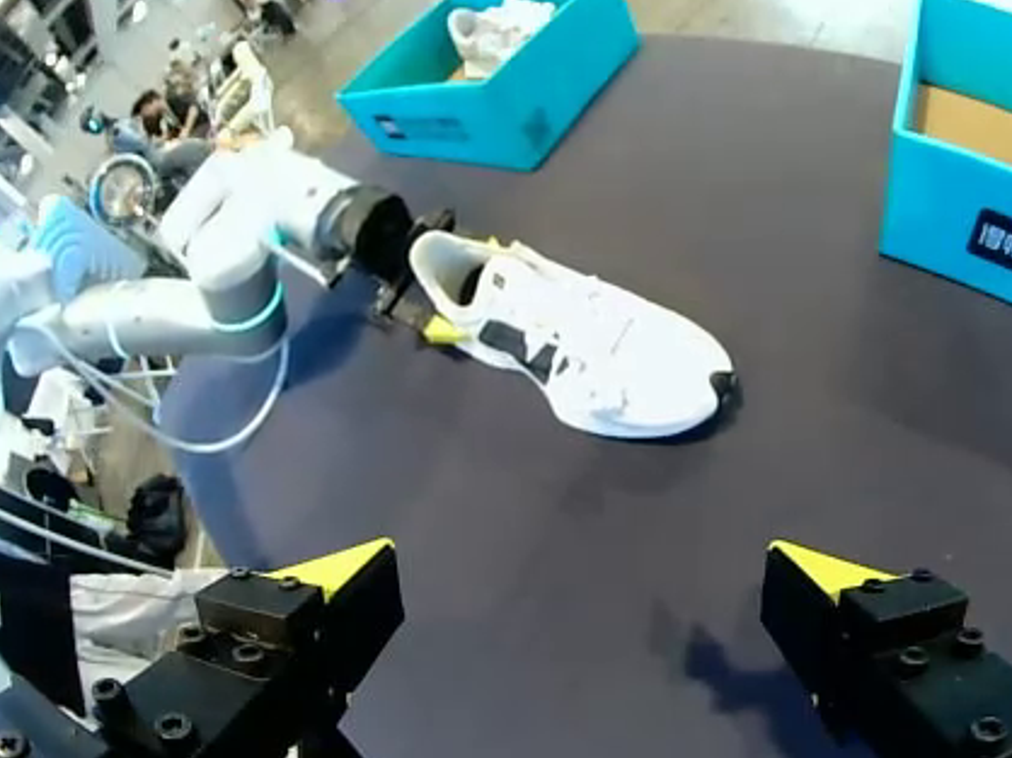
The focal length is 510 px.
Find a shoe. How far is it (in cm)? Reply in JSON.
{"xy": [623, 369], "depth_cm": 36.8}
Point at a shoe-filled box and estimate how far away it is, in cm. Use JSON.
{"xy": [412, 107], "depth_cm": 58.7}
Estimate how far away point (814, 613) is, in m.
0.084
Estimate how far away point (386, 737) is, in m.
0.354
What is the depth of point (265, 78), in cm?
192.5
